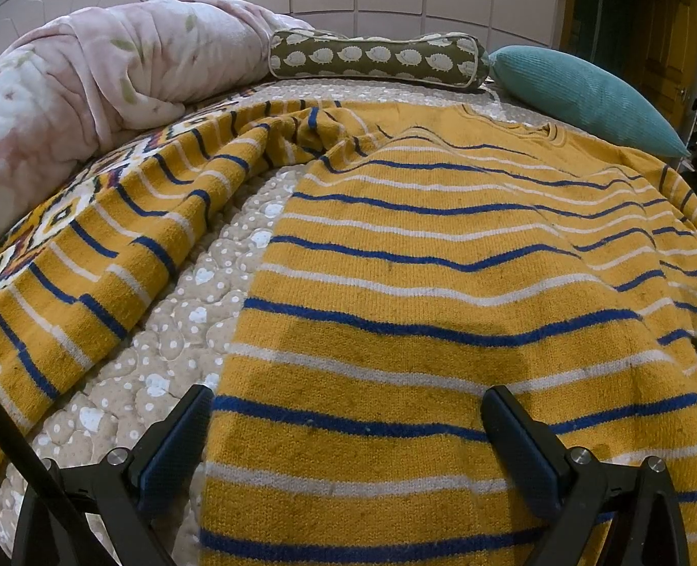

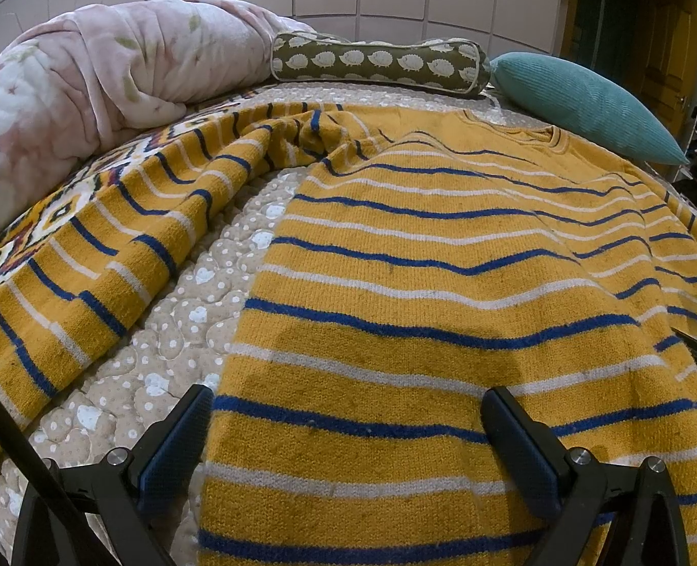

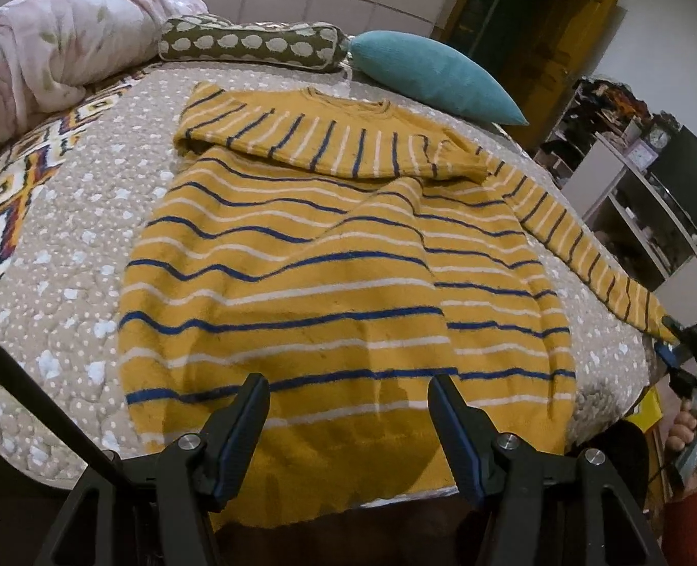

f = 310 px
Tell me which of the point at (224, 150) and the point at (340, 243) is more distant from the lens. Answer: Of the point at (224, 150) and the point at (340, 243), the one farther from the camera is the point at (224, 150).
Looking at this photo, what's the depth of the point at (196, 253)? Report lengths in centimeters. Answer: The point at (196, 253) lies at roughly 19.4 centimeters from the camera.
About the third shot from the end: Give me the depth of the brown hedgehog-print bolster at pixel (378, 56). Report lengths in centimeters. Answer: The camera is separated from the brown hedgehog-print bolster at pixel (378, 56) by 44.1 centimeters.
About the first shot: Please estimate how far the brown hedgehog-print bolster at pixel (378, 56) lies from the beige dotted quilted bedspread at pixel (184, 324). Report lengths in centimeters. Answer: From the brown hedgehog-print bolster at pixel (378, 56) to the beige dotted quilted bedspread at pixel (184, 324) it is 53.5 centimeters.
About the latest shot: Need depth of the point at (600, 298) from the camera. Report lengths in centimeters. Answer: From the lens, the point at (600, 298) is about 33.4 centimeters away.
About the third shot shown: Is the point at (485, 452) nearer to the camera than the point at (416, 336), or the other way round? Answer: Of the point at (416, 336) and the point at (485, 452), the camera is closer to the point at (485, 452).
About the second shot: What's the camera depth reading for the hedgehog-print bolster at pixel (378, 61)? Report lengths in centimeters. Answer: The range from the camera to the hedgehog-print bolster at pixel (378, 61) is 44.9 centimeters.
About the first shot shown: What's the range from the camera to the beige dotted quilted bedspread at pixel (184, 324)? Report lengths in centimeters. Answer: Measured from the camera, the beige dotted quilted bedspread at pixel (184, 324) is 12.4 centimeters away.
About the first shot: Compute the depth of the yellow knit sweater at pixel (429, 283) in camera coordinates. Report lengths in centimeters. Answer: By my estimate, the yellow knit sweater at pixel (429, 283) is 13.2 centimeters from the camera.
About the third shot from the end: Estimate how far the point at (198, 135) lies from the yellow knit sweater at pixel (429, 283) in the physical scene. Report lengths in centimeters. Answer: The direct distance between the yellow knit sweater at pixel (429, 283) and the point at (198, 135) works out to 21.7 centimeters.
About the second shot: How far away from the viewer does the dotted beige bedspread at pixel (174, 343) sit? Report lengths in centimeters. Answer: The dotted beige bedspread at pixel (174, 343) has a depth from the camera of 11.5 centimeters.
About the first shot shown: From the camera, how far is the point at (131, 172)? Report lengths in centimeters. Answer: The depth of the point at (131, 172) is 17.8 centimeters.
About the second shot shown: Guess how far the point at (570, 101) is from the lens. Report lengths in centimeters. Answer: Measured from the camera, the point at (570, 101) is 36.1 centimeters away.
